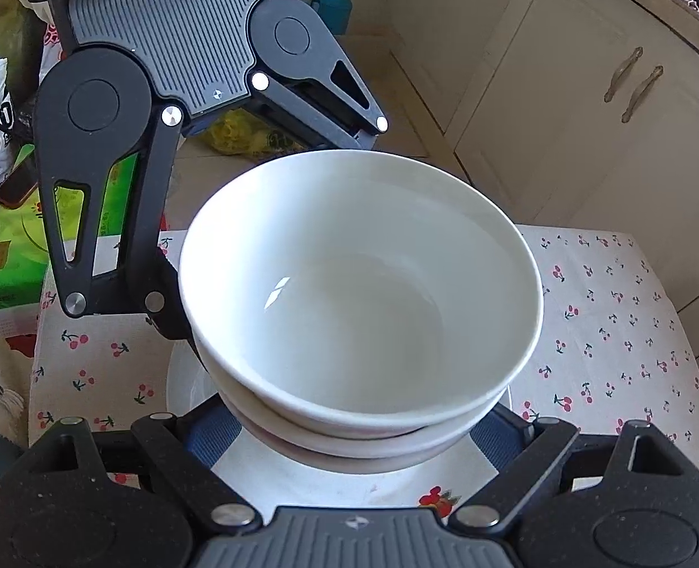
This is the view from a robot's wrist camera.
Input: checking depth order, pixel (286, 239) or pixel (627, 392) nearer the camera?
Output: Checking pixel (286, 239) against pixel (627, 392), the one with less depth is pixel (286, 239).
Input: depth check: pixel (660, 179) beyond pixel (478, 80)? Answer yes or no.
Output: No
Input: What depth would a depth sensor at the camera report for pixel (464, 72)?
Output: Relative to the camera, pixel (464, 72) sits at a depth of 107.0 cm.
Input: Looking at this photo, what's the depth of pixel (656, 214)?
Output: Pixel (656, 214) sits 57.4 cm from the camera.
